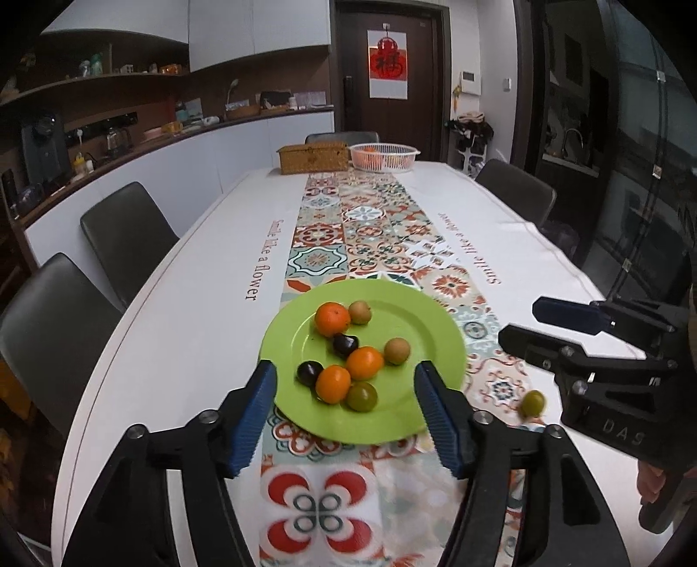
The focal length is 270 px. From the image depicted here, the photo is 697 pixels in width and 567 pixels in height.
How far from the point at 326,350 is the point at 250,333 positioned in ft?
0.34

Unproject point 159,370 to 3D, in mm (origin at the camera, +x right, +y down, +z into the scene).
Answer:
(-236, 94, 271)

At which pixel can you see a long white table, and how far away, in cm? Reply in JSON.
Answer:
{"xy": [183, 332], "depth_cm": 32.2}

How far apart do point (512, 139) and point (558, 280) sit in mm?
1669

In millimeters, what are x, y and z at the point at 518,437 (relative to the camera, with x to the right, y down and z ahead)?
(58, 47, 67)

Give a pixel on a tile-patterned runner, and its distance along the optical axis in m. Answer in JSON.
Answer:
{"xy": [370, 227], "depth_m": 0.530}

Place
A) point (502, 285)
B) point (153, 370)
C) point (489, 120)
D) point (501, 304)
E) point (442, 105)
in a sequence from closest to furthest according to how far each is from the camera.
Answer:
point (153, 370) < point (501, 304) < point (502, 285) < point (489, 120) < point (442, 105)

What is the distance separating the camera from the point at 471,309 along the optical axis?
13.28 inches

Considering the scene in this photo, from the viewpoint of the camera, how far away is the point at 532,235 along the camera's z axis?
51.7cm

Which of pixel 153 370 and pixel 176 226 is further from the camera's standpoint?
pixel 176 226

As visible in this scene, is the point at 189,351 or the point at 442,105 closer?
the point at 189,351

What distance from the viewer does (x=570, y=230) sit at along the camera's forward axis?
65.14 inches

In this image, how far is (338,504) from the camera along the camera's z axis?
16.9 cm

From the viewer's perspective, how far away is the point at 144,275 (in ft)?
2.56

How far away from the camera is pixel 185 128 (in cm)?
149.9

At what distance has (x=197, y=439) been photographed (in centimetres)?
6.6

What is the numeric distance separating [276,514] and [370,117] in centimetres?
246.5

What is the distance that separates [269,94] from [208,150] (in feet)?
2.13

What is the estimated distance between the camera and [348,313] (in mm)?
300
